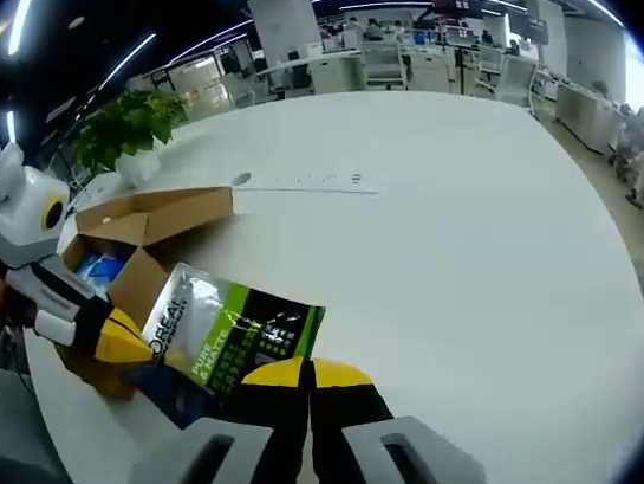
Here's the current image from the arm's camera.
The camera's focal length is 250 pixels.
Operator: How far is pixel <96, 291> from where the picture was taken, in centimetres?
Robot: Depth: 20.1 cm.
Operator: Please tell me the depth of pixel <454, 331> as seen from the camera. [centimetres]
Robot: I'd estimate 18.0 cm.
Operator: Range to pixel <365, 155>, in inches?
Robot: The depth is 16.0 in.
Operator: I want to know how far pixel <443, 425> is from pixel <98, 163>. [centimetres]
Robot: I get 87.7 cm.
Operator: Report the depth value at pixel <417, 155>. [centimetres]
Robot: I'd estimate 38.0 cm.
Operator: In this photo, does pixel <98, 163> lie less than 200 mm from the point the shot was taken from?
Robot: no
